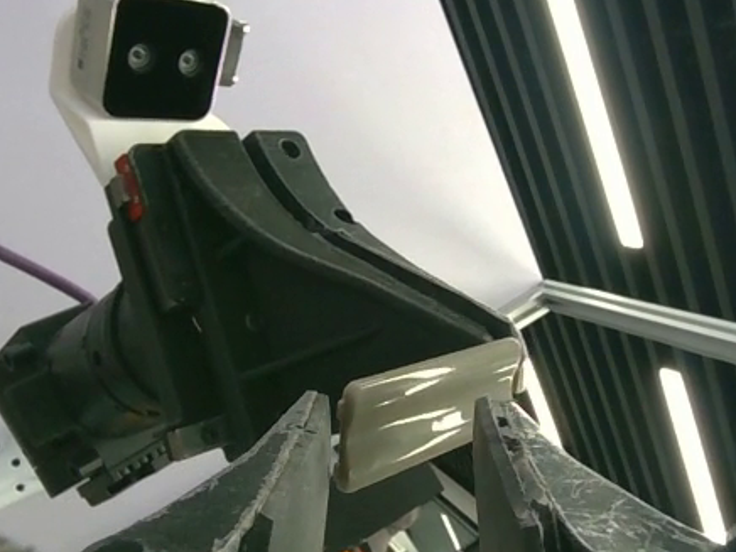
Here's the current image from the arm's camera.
* **camera range to the surface at (578,358):** 3.478 m
* **camera range to the surface at (333,392):** 0.209 m
* **camera range to the surface at (726,78):** 2.042 m
* **camera range to the surface at (480,247):** 0.996 m
* **camera range to the surface at (350,326):** 0.205 m
* **camera range to the surface at (542,303):** 1.016 m
* **depth reading for the surface at (689,43):** 2.170 m
